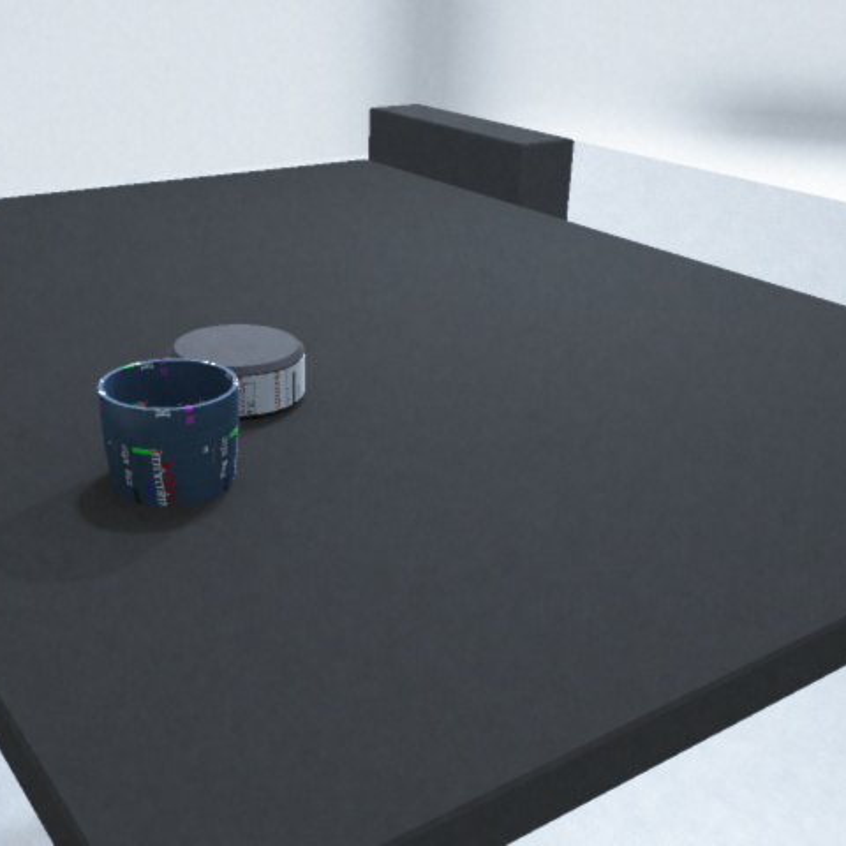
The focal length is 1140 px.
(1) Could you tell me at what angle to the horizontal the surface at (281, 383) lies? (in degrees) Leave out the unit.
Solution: 90
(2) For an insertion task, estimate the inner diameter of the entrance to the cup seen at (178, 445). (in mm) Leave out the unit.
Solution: 67
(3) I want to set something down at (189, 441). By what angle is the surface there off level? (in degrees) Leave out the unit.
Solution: 88
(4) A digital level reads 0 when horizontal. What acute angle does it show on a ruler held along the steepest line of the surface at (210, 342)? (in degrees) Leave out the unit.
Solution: 0
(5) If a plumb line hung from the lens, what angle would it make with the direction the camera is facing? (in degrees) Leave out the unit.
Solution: 66
